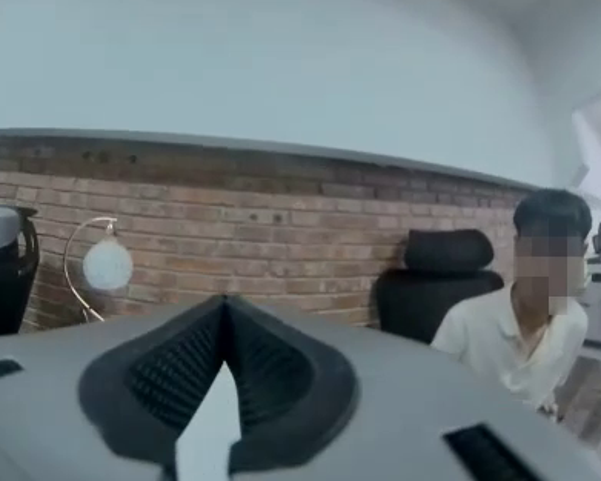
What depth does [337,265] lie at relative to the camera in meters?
0.92

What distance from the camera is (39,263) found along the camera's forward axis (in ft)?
1.75

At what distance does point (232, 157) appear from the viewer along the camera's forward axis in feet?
2.50

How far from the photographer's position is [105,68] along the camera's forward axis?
449 mm

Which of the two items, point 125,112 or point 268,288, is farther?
point 268,288

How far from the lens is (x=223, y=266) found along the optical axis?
77.7 centimetres

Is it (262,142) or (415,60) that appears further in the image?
(415,60)

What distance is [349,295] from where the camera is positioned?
948 millimetres

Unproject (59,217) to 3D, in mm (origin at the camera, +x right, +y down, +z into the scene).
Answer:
(-854, -31, 553)

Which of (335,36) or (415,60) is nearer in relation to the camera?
(335,36)

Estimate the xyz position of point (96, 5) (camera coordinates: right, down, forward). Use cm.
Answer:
(-76.1, -92.3, 37.3)

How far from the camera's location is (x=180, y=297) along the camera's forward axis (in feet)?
2.40

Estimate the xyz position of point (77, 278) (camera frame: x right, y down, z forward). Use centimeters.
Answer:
(-76.0, 18.9, 59.7)

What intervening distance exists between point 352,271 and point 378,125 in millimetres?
554

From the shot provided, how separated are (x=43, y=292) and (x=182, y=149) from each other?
0.78 metres

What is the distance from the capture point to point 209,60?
58.1cm

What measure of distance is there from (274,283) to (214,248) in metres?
0.24

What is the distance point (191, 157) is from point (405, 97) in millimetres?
901

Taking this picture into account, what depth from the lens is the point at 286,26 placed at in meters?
0.67

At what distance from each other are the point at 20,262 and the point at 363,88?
1250 millimetres

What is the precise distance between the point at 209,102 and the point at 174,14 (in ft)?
1.44
